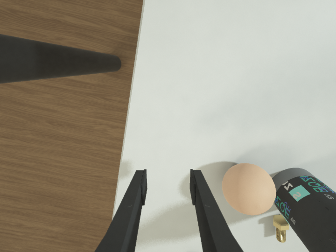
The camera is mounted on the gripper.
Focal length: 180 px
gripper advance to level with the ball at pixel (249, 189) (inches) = 0.4
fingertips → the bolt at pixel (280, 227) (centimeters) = 16.0
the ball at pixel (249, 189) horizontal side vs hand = right
